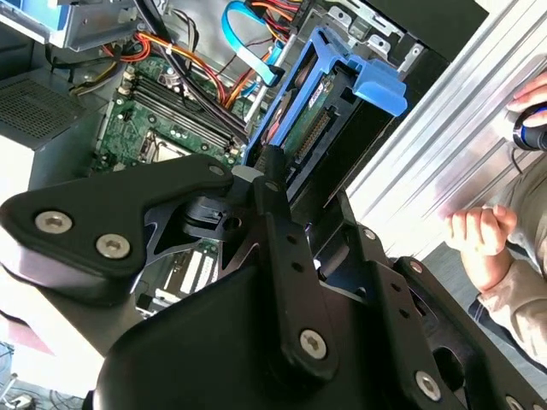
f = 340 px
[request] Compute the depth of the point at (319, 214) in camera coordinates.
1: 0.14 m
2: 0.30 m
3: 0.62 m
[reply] 1
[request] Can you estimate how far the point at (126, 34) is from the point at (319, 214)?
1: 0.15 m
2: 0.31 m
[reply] 2
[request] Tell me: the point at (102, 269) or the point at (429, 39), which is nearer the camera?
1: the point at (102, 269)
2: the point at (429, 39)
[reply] 1
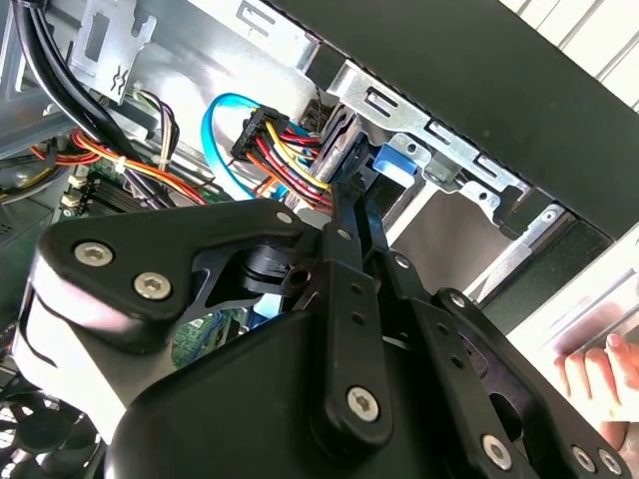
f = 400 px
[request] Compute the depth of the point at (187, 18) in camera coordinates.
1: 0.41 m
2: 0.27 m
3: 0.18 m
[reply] 2
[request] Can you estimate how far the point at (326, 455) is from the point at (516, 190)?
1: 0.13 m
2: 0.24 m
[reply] 1
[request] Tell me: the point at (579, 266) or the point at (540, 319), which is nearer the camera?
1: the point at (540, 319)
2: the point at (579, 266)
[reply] 2
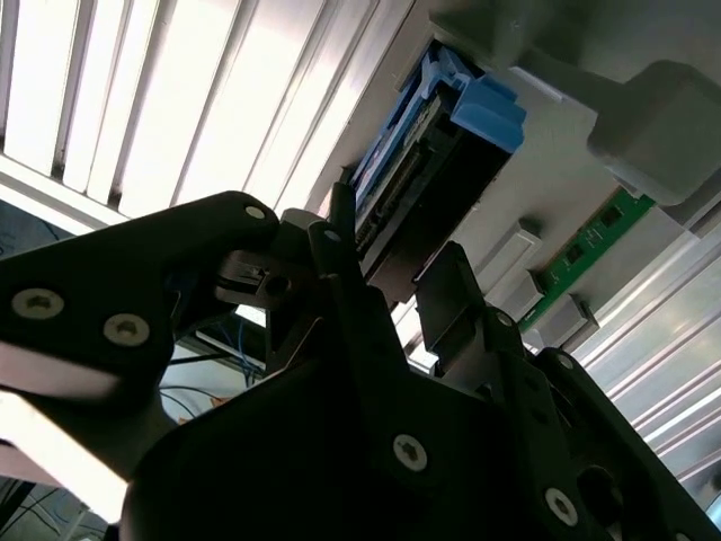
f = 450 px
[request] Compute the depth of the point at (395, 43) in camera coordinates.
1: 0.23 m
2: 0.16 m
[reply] 1
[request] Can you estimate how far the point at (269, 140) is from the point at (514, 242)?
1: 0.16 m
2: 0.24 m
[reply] 1
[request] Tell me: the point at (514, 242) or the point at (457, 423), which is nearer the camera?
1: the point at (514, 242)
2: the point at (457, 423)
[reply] 2
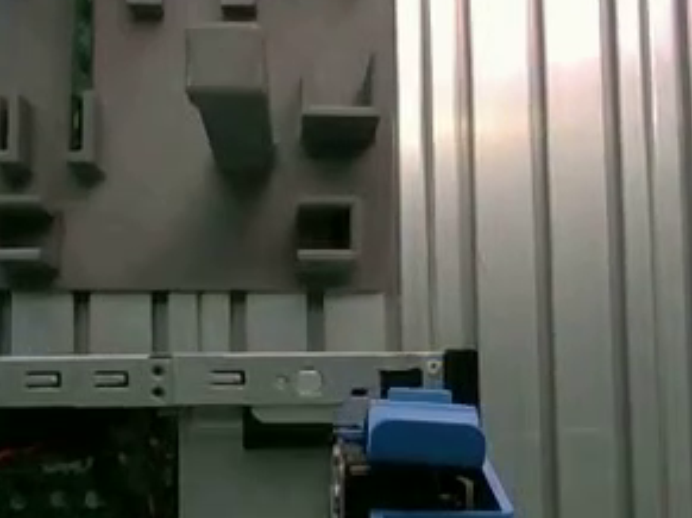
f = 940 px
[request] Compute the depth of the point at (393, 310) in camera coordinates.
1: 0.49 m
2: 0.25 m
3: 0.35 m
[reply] 1
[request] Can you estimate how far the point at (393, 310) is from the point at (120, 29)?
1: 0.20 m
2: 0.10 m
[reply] 1
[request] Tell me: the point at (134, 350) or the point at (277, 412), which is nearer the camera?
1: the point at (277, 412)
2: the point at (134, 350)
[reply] 1
